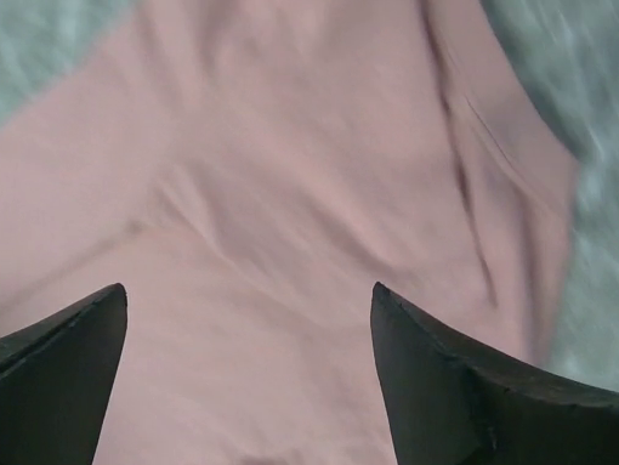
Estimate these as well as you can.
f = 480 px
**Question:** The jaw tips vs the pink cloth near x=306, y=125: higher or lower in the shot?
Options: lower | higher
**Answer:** lower

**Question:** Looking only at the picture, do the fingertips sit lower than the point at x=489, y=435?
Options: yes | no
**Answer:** no

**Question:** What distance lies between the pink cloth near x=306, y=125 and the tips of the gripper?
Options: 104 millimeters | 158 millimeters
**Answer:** 158 millimeters

